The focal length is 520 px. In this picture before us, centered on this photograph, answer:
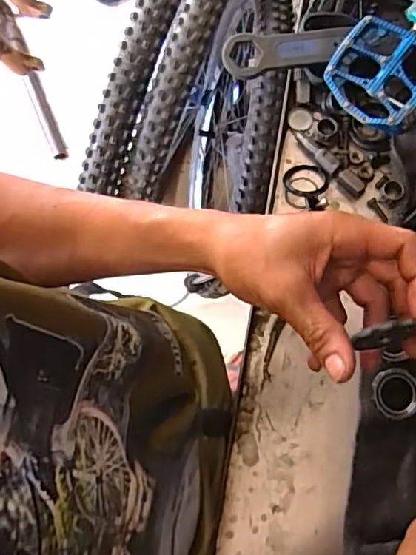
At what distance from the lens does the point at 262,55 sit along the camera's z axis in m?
0.526

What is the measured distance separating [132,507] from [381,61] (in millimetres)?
448

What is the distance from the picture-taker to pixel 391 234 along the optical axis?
29.2 cm

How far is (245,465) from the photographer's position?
0.505 metres

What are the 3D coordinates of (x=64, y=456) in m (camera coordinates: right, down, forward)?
(-0.071, 0.091, 0.303)

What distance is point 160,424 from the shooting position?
0.413 meters

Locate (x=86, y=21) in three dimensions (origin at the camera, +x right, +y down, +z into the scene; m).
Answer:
(-0.393, -0.867, 1.759)

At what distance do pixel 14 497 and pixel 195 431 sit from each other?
0.187 m

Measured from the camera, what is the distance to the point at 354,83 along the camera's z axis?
0.513m

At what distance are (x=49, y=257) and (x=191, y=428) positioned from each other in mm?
171

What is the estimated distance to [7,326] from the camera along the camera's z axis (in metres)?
0.282

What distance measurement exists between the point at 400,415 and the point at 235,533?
0.598 ft

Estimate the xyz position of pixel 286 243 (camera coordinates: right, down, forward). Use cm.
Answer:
(4.9, -2.2, 30.5)

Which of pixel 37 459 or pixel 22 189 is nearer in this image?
pixel 37 459

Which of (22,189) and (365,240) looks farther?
(22,189)

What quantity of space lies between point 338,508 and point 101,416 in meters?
0.260

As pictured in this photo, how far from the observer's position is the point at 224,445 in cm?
49.0

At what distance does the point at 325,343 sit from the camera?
0.289m

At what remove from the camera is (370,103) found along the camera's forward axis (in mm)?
529

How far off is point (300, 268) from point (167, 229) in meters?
0.093
